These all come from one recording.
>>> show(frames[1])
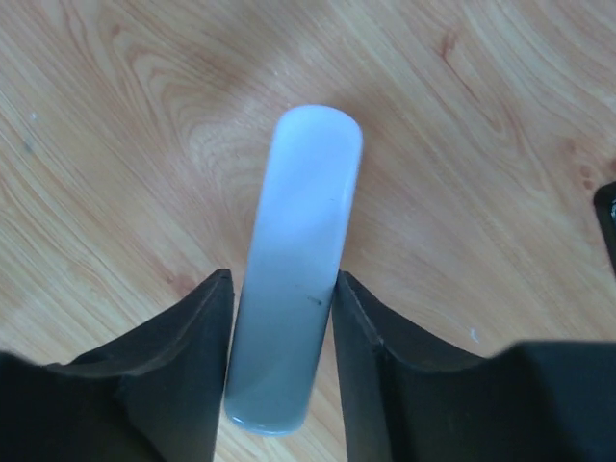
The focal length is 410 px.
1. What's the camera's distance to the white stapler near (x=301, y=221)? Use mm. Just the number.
122
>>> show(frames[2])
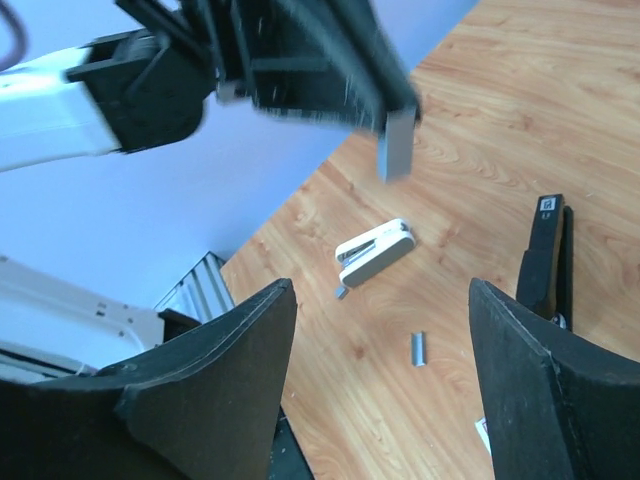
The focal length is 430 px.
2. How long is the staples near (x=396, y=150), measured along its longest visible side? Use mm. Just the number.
27
